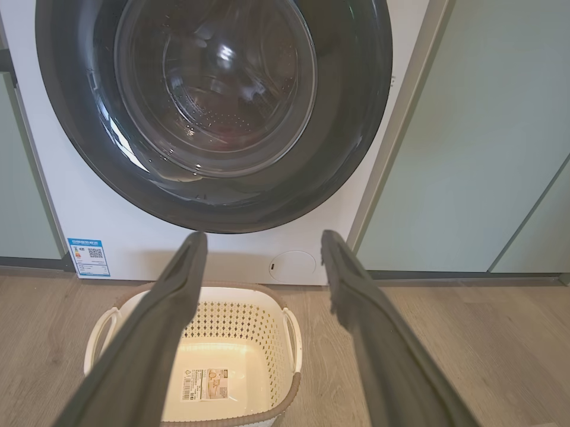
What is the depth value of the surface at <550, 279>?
approximately 97.1 centimeters

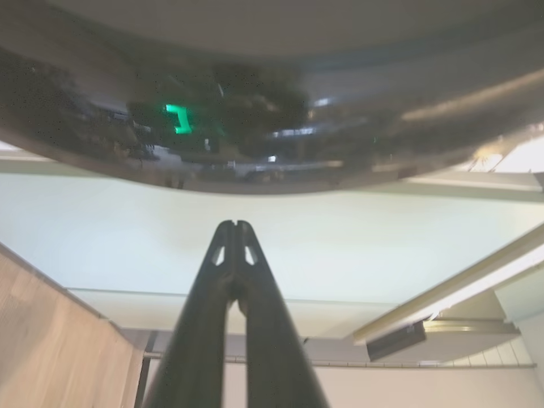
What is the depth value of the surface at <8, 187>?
approximately 29.9 centimeters

